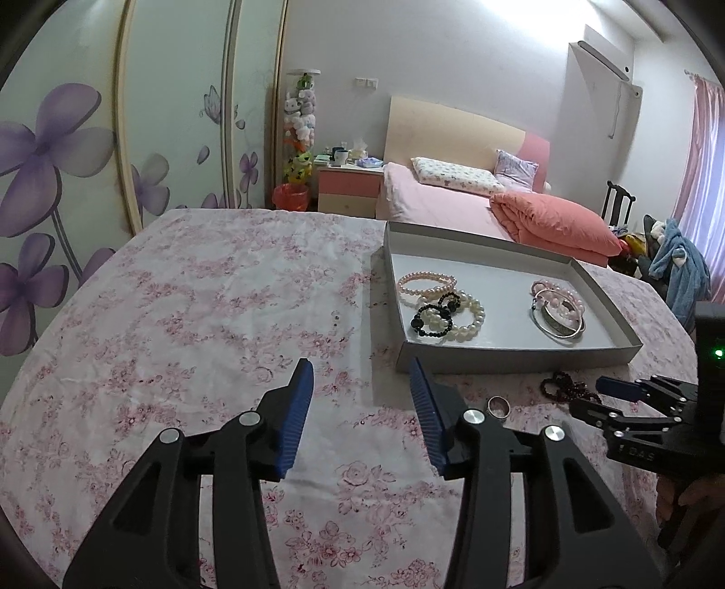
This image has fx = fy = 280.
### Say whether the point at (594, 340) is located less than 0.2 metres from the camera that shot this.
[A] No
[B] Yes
[A]

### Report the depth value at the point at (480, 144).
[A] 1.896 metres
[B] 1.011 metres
[A]

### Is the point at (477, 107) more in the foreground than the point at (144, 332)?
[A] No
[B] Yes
[A]

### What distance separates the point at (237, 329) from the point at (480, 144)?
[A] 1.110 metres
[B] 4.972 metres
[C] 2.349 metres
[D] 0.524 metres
[C]

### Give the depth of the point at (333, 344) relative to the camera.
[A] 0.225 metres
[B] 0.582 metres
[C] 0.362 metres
[A]

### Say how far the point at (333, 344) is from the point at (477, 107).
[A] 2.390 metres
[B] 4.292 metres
[A]

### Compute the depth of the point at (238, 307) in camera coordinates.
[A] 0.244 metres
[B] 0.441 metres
[A]

